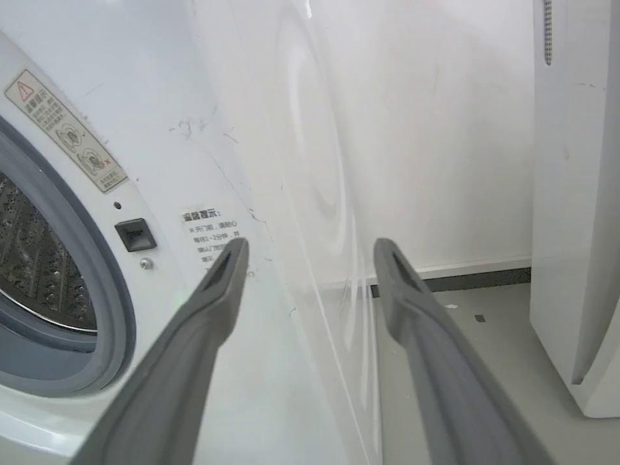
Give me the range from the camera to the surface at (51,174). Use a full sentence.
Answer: The estimated depth of the surface at (51,174) from the camera is 20.5 cm.
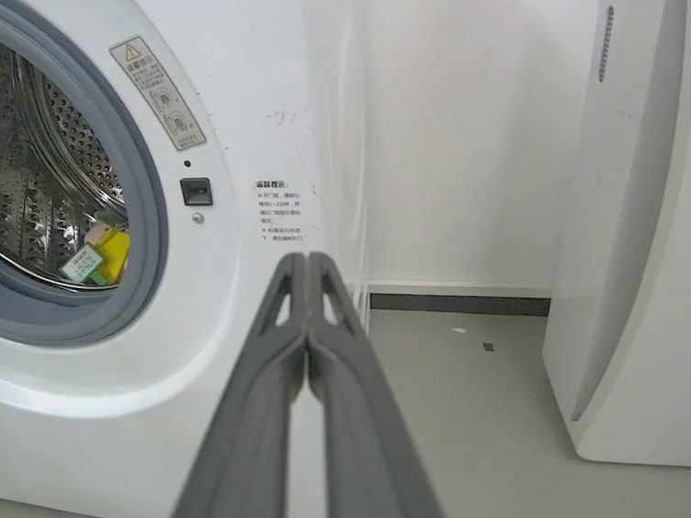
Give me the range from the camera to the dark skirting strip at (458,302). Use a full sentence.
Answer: The estimated depth of the dark skirting strip at (458,302) from the camera is 92.9 cm.
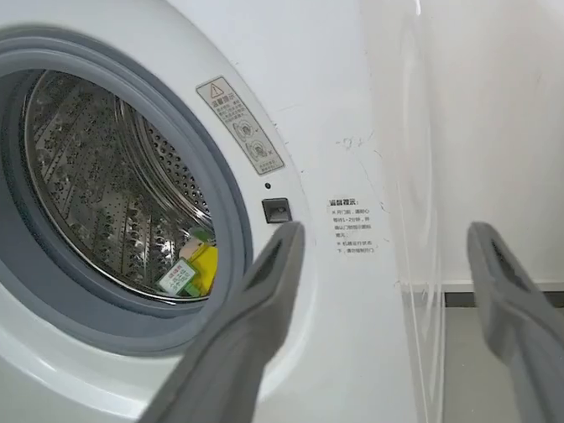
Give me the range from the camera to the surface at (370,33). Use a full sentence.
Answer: The estimated depth of the surface at (370,33) from the camera is 26.2 cm.
